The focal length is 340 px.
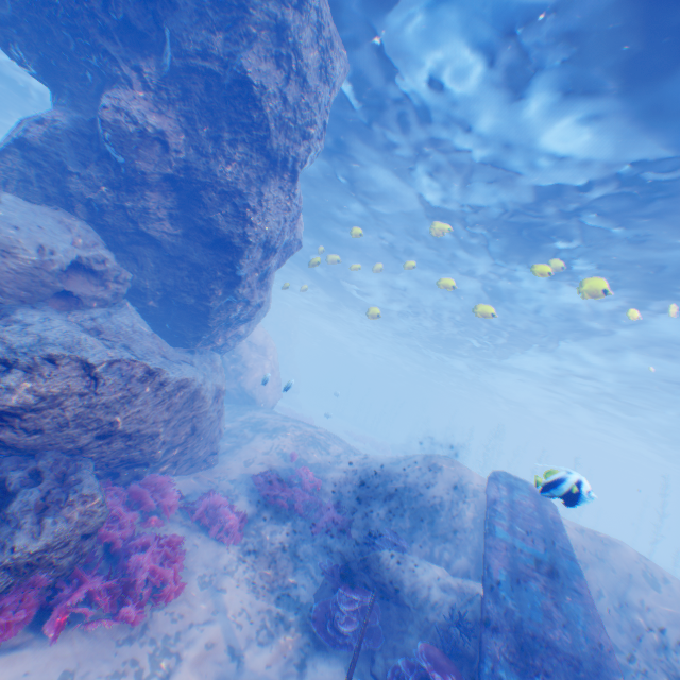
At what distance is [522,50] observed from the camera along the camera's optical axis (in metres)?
7.59

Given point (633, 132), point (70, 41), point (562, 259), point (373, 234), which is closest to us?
point (70, 41)

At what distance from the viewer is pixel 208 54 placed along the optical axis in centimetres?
720

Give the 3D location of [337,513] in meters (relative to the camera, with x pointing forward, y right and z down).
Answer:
(10.33, -0.08, 5.28)

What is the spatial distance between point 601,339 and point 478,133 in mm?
15825

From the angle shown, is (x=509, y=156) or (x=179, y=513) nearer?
(x=179, y=513)

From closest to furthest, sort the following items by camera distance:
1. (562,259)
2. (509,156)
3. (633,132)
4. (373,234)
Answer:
(633,132) < (509,156) < (562,259) < (373,234)

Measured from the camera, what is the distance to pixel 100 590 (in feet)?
17.7

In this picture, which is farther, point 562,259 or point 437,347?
point 437,347

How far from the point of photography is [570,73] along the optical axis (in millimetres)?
7652

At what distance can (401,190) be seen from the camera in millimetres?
14047

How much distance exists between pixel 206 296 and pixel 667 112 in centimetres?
1197

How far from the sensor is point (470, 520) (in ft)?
34.5

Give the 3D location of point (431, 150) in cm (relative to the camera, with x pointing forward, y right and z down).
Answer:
(1135, 307, -633)

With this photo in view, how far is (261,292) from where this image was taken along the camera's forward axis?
36.9 ft

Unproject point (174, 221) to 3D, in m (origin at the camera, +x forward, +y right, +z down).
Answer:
(8.73, -4.24, -3.04)

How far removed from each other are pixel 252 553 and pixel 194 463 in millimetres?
3508

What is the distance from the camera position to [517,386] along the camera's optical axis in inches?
1578

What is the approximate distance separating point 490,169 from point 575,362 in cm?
1996

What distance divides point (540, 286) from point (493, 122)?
32.2 feet

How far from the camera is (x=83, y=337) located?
19.7ft

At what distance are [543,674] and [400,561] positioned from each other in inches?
126

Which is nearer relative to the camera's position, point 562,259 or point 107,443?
point 107,443
